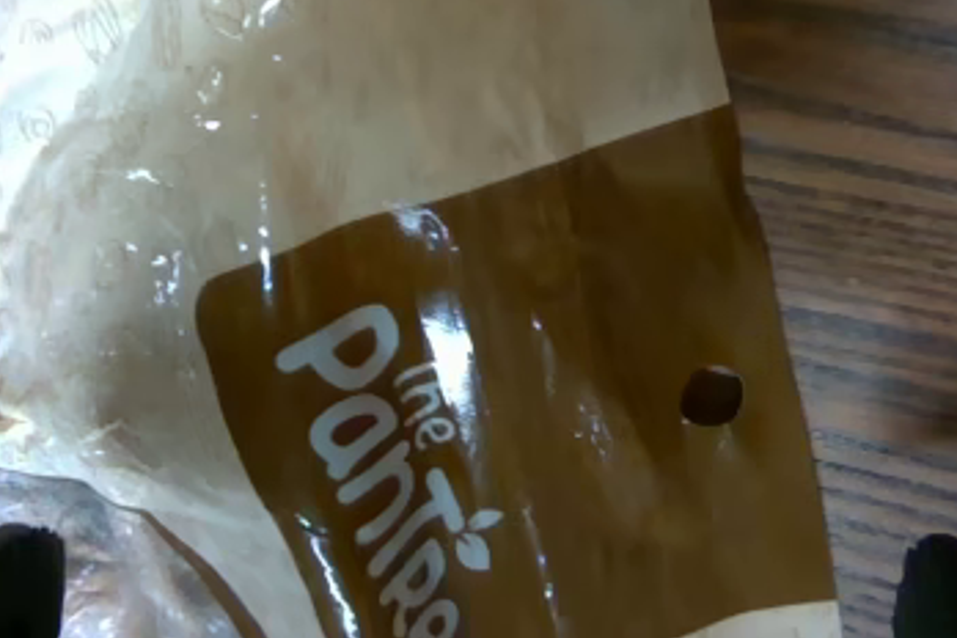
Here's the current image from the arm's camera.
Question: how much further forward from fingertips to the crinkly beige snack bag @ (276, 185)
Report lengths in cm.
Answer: 1.2cm.

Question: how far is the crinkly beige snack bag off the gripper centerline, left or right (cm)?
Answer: Left 2.1cm.

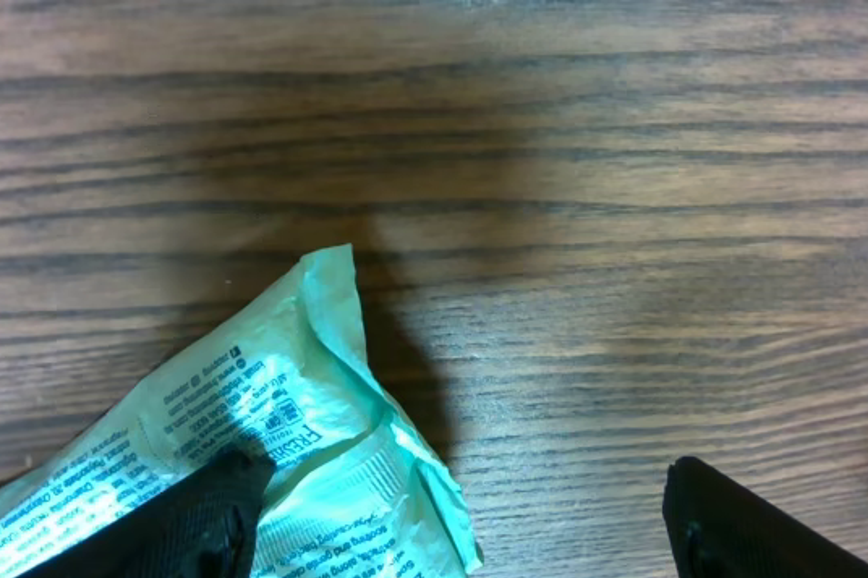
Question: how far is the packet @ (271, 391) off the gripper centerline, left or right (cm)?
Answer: Left 3.3cm.

